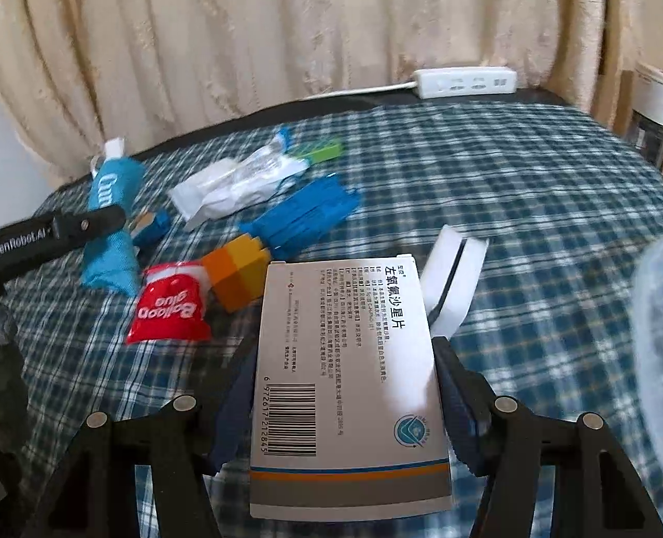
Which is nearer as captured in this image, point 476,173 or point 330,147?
point 476,173

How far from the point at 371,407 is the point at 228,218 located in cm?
25.0

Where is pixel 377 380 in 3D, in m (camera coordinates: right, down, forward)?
(0.014, 0.036, 0.096)

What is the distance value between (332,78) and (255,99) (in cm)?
13.9

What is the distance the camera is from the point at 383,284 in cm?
12.0

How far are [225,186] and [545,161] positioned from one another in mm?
324

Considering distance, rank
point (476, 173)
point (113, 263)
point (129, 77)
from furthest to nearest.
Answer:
point (129, 77) → point (476, 173) → point (113, 263)

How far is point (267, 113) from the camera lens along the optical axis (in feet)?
1.61

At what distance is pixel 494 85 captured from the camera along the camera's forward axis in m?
0.42

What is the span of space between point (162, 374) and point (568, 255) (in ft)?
0.98

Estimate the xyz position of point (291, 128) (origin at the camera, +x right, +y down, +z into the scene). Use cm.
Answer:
(-6.0, -20.4, 43.1)

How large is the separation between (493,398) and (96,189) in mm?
257

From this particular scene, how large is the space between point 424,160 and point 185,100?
0.44 meters

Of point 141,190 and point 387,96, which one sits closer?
point 141,190

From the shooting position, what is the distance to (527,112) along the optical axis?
36.6 cm

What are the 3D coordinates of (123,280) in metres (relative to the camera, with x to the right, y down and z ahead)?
(-0.142, 0.009, 0.185)

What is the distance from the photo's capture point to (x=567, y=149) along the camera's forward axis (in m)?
0.28

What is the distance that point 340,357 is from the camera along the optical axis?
10.3 cm

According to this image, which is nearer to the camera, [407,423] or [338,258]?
[407,423]

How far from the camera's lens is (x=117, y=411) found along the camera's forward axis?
0.548 ft

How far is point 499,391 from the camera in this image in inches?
5.55

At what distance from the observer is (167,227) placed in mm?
300

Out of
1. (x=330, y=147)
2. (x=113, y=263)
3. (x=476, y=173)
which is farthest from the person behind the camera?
(x=330, y=147)
